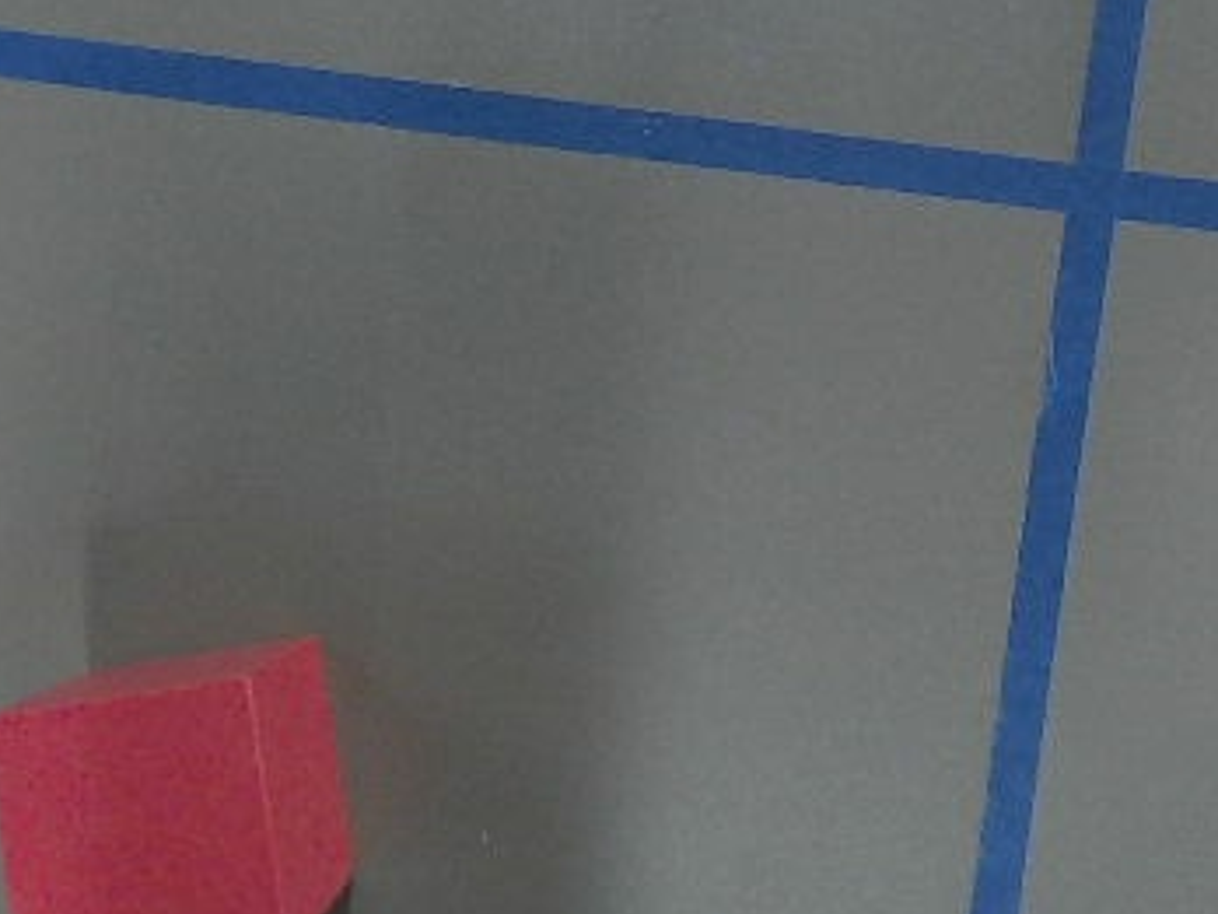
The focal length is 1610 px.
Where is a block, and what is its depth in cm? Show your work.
Position in the image: (169, 793)
Edges: (3, 839), (342, 789)
Size in the image = √((342 - 3)² + (839 - 789)²) = 343 px
Real size ≈ 6.6 cm
Depth = focal length · real size / size in the image = 1610 · 6.6 / 343 = 31.0 cm
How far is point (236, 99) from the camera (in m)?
0.340
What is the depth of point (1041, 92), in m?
0.335
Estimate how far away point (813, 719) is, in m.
0.339
